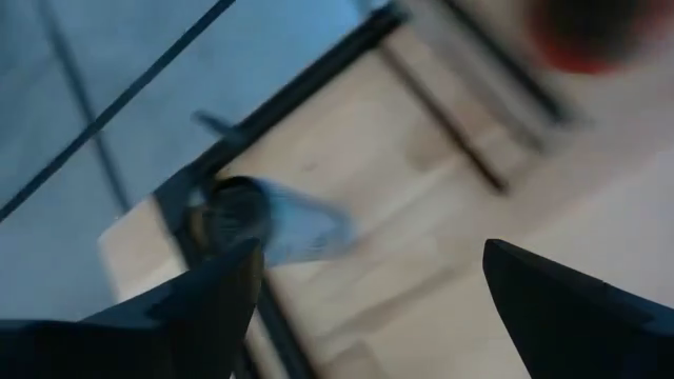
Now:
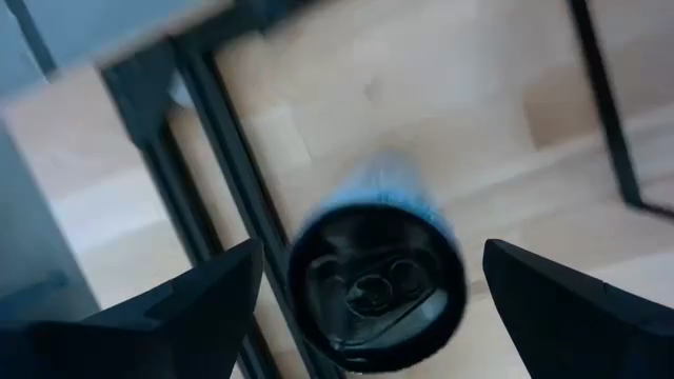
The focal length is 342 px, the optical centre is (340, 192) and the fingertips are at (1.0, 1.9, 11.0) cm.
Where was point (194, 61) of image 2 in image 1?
[202, 179]
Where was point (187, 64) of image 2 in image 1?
[198, 181]
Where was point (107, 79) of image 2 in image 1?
[158, 199]
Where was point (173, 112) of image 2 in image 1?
[191, 211]
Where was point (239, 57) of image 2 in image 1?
[228, 170]
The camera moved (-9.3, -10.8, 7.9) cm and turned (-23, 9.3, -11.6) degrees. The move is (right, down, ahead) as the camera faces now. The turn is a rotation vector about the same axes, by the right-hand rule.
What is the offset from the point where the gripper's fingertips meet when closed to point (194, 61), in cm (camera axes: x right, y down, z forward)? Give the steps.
Same point in image 1: (202, 179)
Lens distortion: small
Without the rotation = (202, 179) rotated by (23, -9.3, 11.6) degrees = (131, -19)
Shift in y = -19 - 61 = -80 px
Pixels from centre = -19 - 192 = -211 px
Depth = (focal length · move down - pixels from centre · move ahead) / shift = (342 · (-10.8) - (-211) · 7.9) / (-80) = (-3693.6 - (-1666.9)) / (-80) = -2026.7 / (-80) = 25.3 cm
Right of the camera ≈ -10.8 cm
Down from the camera ≈ -9.8 cm
Offset = (right, down, depth) - fingertips = (-10.8, -9.8, 25.3) - (1.0, 1.9, 11.0) = (-11.8, -11.7, 14.3) cm
Would the fingertips close on that exact spot? no
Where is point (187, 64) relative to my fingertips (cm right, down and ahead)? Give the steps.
Same point in image 1: (198, 181)
Lens distortion: small
Without the rotation = (198, 181) rotated by (23, -9.3, 11.6) degrees = (126, -17)
Shift in y = -17 - 64 = -81 px
Pixels from centre = -17 - 192 = -209 px
Depth = (focal length · move down - pixels from centre · move ahead) / shift = (342 · (-10.8) - (-209) · 7.9) / (-81) = (-3693.6 - (-1651.1)) / (-81) = -2042.5 / (-81) = 25.2 cm
Right of the camera = (x - centre x) · depth / focal length = (187 - 340) · 25.2 / 342 = -11.3 cm
Down from the camera = (y - centre y) · depth / focal length = (64 - 192) · 25.2 / 342 = -9.4 cm
Offset = (right, down, depth) - fingertips = (-11.3, -9.4, 25.2) - (1.0, 1.9, 11.0) = (-12.3, -11.3, 14.2) cm
Would the fingertips close on that exact spot? no
